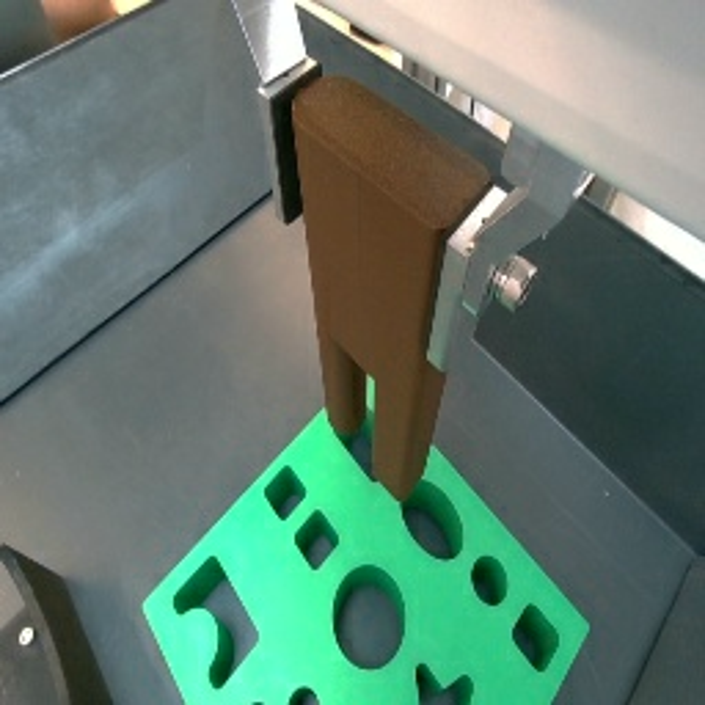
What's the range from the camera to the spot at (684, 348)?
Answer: around 0.301 meters
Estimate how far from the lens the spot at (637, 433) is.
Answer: around 0.361 meters
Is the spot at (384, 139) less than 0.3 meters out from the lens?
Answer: yes
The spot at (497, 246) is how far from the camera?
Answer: around 0.105 meters
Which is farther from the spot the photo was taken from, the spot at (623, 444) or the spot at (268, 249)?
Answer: the spot at (268, 249)
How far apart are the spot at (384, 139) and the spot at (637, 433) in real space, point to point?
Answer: around 0.350 meters
